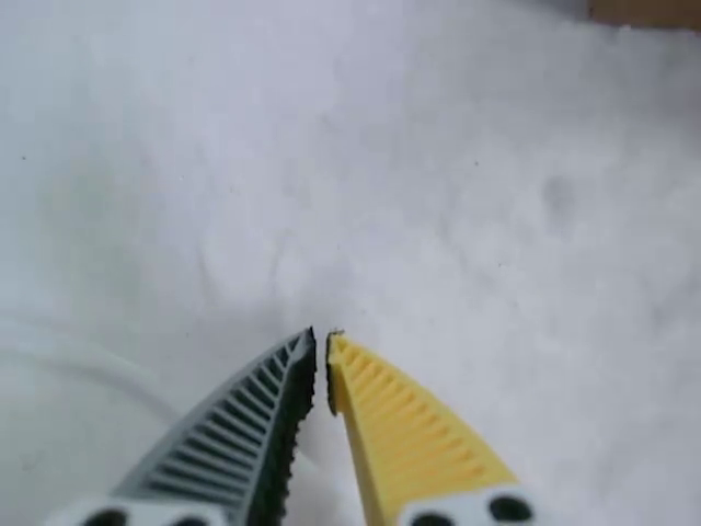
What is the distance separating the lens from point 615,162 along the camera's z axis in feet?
0.46

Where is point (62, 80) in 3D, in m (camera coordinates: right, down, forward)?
(-0.103, -0.066, 0.177)

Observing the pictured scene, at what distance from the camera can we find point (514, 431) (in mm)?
133

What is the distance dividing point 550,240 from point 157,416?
127 mm

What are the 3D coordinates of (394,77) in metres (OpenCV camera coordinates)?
(0.013, -0.059, 0.156)

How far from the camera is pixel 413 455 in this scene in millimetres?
90

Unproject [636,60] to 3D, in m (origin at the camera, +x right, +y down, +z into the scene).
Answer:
(0.085, -0.061, 0.147)

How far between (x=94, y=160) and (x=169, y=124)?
0.03m

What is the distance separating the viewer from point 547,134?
5.73 inches

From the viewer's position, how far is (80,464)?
152 millimetres

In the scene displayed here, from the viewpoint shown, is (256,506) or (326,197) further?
(326,197)

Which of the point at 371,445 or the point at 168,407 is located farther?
the point at 168,407

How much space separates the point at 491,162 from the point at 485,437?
78 mm

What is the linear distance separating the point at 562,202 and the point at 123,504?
0.13m

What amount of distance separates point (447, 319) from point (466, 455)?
0.183 ft

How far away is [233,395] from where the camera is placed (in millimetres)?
103

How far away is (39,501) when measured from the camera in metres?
0.15

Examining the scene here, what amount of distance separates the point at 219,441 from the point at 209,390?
6.1cm

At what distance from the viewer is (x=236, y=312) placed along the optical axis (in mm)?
152

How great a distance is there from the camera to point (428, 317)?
0.14 metres
